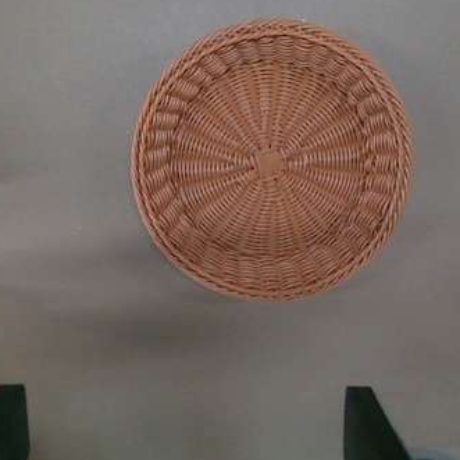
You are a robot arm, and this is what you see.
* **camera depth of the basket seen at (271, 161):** 602 mm
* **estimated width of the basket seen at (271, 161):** 286 mm
